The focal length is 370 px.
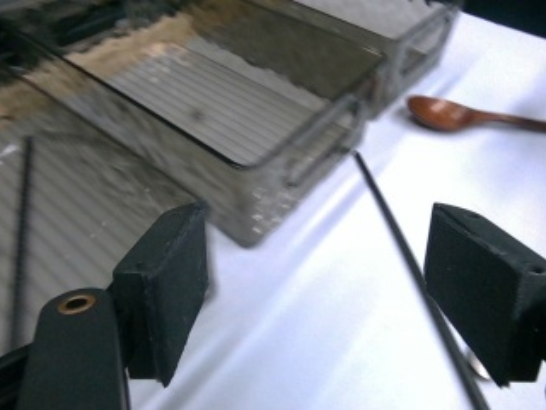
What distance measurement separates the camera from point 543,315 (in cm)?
6.6

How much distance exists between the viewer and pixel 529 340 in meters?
0.068

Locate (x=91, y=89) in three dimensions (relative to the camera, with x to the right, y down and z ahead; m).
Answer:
(-0.120, -0.077, 0.249)

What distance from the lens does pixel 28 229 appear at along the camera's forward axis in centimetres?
25.1

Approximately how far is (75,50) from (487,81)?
1.336 ft

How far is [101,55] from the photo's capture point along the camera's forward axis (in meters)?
0.362

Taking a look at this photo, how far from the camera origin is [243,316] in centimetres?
21.9

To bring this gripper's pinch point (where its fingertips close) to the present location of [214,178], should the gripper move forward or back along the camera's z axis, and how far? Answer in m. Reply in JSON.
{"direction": "forward", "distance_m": 0.101}

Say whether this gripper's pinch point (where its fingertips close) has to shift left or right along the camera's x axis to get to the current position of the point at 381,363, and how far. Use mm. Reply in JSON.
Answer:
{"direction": "right", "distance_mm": 47}

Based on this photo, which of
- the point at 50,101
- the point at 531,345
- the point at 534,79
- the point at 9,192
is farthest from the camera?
the point at 534,79

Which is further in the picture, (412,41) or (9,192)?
(412,41)

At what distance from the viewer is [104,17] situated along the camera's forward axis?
35.5 cm

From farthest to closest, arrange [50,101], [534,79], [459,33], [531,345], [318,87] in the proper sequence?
1. [459,33]
2. [534,79]
3. [318,87]
4. [50,101]
5. [531,345]

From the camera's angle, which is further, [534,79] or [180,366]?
[534,79]

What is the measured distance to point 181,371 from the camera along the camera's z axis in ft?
0.654

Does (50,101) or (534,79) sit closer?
(50,101)

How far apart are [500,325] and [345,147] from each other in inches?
9.03

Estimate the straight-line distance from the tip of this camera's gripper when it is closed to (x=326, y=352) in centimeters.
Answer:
12.1

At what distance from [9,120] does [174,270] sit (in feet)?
1.061

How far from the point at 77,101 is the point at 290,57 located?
7.01 inches

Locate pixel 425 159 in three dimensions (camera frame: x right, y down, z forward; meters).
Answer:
(0.128, -0.038, 0.305)

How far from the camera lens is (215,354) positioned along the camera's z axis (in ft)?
0.672

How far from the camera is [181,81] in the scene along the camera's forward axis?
365mm

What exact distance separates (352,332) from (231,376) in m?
0.073

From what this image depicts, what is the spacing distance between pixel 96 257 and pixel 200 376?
0.338ft

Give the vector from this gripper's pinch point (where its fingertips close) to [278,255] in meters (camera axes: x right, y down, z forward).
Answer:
(-0.009, 0.026, 0.132)

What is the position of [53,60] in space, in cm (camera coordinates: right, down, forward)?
(-15.0, -9.9, 25.7)
